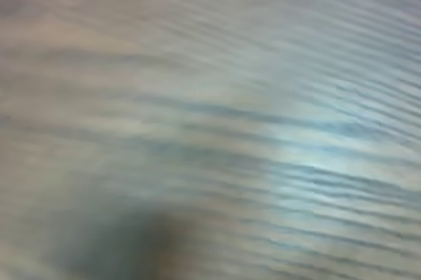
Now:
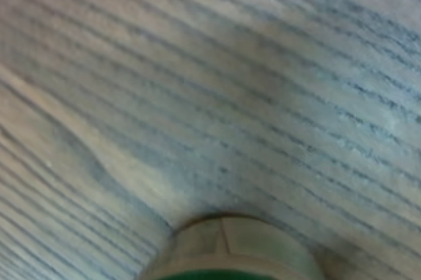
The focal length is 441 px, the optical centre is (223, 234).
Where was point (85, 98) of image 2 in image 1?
[21, 243]
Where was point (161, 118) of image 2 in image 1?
[72, 242]
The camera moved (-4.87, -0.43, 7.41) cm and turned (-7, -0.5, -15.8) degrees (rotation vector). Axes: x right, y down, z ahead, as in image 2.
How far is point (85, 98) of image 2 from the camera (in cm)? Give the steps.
Same point in image 1: (21, 243)
Lens distortion: small
With the camera's turn undone = (21, 243) rotated by (7, 0.5, 15.8) degrees = (36, 134)
Shift in x = 36 − 85 = -49 px
Pixels from centre = 36 − 223 = -187 px
Depth = (focal length × move right − pixels from centre × move ahead) ÷ shift = (441 × (-4.87) − (-187) × 7.41) ÷ (-49) = (-2147.67 − (-1385.67)) ÷ (-49) = -762 ÷ (-49) = 15.6 cm
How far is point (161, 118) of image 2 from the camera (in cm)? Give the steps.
Same point in image 1: (72, 242)
Lens distortion: small
With the camera's turn undone = (72, 242) rotated by (7, 0.5, 15.8) degrees = (86, 147)
Shift in x = 86 − 161 = -75 px
Pixels from centre = 86 − 223 = -137 px
Depth = (focal length × move right − pixels from centre × move ahead) ÷ shift = (441 × (-4.87) − (-137) × 7.41) ÷ (-75) = (-2147.67 − (-1015.17)) ÷ (-75) = -1132.5 ÷ (-75) = 15.1 cm
